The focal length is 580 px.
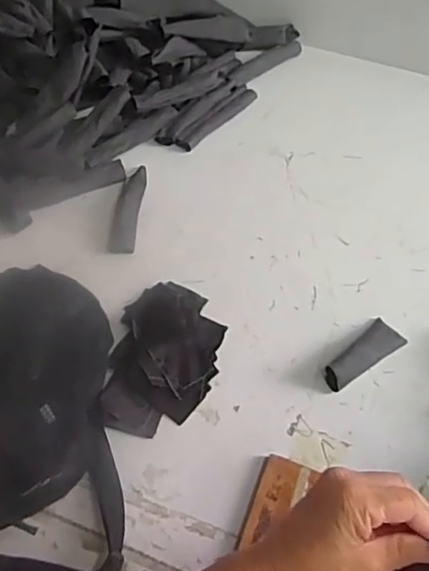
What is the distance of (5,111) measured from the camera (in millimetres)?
818

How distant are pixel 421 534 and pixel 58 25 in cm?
79.3

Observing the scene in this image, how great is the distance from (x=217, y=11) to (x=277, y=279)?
0.47 metres

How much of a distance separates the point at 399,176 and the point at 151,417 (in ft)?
1.56

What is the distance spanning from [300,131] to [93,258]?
0.37 metres

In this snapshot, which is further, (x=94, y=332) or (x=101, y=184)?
(x=101, y=184)

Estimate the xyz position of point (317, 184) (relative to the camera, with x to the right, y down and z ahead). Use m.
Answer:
(0.141, -0.139, 0.810)

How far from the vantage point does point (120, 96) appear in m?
0.80

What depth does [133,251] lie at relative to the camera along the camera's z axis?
0.72m

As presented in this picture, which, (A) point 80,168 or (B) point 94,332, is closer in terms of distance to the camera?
(B) point 94,332

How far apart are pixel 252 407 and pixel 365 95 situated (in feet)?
1.86

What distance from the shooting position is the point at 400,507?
0.34 metres

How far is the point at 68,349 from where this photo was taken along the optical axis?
594 millimetres

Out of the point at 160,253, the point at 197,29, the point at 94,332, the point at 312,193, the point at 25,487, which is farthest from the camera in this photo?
the point at 197,29

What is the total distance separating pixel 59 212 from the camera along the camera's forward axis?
0.74 metres

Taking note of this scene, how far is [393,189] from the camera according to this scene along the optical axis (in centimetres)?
79.2

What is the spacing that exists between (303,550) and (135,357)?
339 mm

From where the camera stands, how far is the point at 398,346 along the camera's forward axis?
2.163 feet

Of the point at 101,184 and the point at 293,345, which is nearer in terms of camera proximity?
the point at 293,345

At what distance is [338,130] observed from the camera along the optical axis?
0.88 metres

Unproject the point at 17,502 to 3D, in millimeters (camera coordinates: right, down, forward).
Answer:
(-175, 193, 509)

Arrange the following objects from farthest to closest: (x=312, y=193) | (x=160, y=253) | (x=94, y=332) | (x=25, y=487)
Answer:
(x=312, y=193) → (x=160, y=253) → (x=94, y=332) → (x=25, y=487)

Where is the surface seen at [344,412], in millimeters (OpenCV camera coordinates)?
(139, 137, 626)
